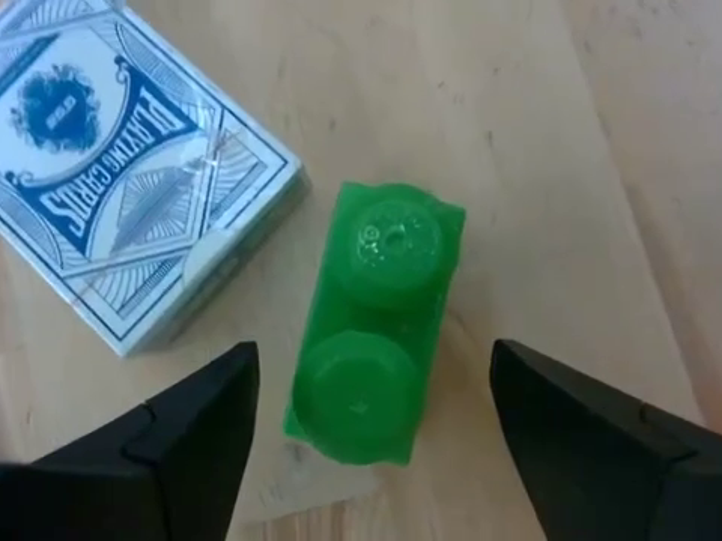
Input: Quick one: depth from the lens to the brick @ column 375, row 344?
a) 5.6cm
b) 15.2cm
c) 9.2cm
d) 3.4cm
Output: c
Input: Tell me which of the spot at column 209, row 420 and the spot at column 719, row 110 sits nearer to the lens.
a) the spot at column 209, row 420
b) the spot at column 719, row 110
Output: a
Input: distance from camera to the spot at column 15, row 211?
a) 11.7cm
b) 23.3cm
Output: a
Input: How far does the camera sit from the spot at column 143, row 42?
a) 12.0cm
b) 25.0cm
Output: a
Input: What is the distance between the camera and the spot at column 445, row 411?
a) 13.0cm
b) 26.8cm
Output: a
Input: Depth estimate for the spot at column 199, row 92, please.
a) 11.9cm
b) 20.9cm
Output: a
